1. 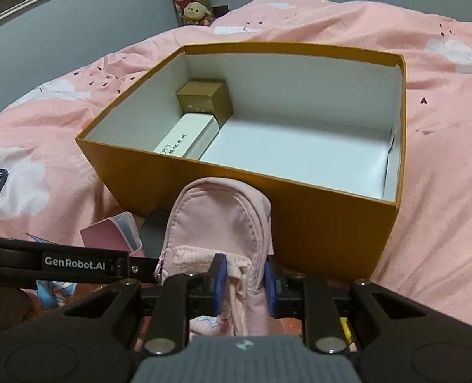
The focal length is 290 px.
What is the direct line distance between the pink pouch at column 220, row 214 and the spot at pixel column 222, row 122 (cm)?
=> I'd say 27.1 cm.
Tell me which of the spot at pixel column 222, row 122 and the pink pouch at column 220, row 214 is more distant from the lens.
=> That's the spot at pixel column 222, row 122.
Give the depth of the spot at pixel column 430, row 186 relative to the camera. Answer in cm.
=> I'd say 21.8 cm.
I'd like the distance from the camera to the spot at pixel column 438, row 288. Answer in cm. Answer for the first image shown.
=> Close to 14.7 cm.
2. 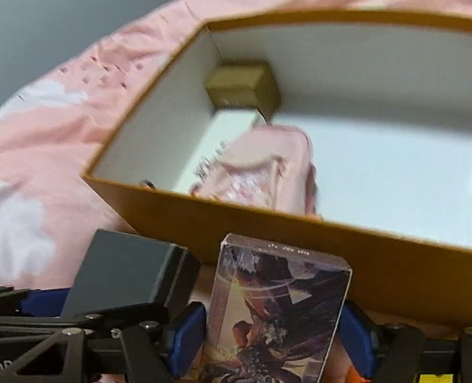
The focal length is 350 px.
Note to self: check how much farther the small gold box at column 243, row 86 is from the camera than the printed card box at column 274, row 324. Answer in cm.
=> It's 21.4 cm deeper.
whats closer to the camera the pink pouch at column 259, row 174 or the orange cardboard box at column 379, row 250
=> The orange cardboard box is nearer the lens.
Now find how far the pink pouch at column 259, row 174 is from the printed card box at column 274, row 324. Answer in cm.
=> Somewhere around 15.6 cm.
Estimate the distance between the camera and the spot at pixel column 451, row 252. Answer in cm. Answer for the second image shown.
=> The camera is 13.1 cm from the spot at pixel column 451, row 252.
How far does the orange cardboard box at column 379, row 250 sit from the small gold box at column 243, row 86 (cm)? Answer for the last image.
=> ~23.7 cm
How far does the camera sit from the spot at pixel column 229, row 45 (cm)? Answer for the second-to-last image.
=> 33.9 cm from the camera.
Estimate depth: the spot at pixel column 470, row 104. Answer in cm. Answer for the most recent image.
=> It's roughly 28.0 cm from the lens.
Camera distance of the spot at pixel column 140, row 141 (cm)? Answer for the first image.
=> It's roughly 34.9 cm from the lens.
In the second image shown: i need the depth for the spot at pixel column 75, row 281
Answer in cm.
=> It's about 20.4 cm away.
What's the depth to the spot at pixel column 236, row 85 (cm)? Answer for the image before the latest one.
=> The depth is 38.6 cm.
